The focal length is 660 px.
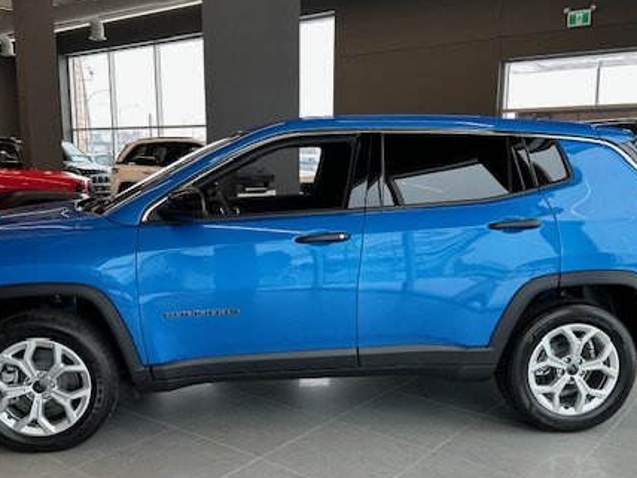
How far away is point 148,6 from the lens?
1657cm

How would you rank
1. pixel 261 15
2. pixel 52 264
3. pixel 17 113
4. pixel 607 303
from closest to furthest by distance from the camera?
pixel 52 264 < pixel 607 303 < pixel 261 15 < pixel 17 113

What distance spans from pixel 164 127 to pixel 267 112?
14.5 metres

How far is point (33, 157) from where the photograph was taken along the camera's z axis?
1212cm

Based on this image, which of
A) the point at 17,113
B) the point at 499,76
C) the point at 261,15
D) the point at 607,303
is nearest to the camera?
the point at 607,303

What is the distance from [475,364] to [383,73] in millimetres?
11651

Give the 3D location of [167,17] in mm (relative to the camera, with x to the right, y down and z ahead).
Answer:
(-4334, -6326, 19143)

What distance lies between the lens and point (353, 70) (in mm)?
14750

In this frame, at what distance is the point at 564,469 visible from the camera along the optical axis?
3.09 m

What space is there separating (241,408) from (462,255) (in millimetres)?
1570

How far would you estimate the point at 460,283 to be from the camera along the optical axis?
3.27m

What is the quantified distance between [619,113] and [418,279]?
9.95 meters

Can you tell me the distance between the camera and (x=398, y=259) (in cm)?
323

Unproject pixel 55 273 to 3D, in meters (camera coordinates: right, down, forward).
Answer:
(-1.23, 0.16, 3.04)

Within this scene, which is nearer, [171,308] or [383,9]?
[171,308]

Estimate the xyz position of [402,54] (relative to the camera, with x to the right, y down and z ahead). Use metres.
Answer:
(1.73, -3.81, 13.96)

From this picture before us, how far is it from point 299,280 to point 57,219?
1.28 meters

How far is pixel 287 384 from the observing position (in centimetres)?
418

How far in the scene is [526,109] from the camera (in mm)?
12737

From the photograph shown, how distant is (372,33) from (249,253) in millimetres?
12182

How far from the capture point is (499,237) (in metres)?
3.29

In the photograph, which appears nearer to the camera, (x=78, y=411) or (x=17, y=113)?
(x=78, y=411)
